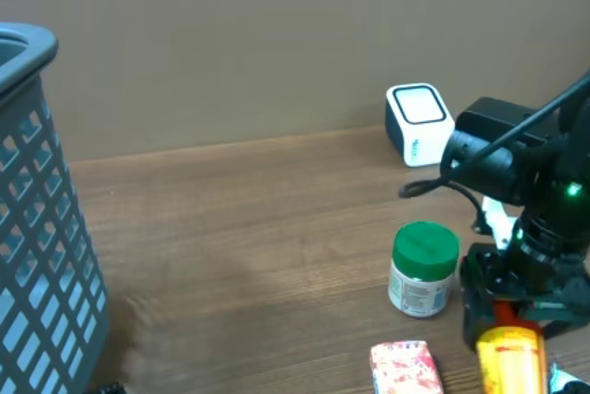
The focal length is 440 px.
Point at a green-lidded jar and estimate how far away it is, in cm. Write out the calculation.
Location: (425, 241)
Endpoints: (413, 314), (431, 223)
Apparent size = √((431 − 413)² + (314 − 223)²) = 93 px
Physical size ≈ 9.8 cm
Distance from the camera = focal length × physical size / apparent size = 440 × 9.8 / 93 = 46.4 cm
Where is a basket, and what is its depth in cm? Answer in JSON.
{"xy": [7, 287], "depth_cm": 27.7}
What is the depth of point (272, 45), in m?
0.684
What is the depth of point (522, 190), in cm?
33.7
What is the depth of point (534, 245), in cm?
35.3
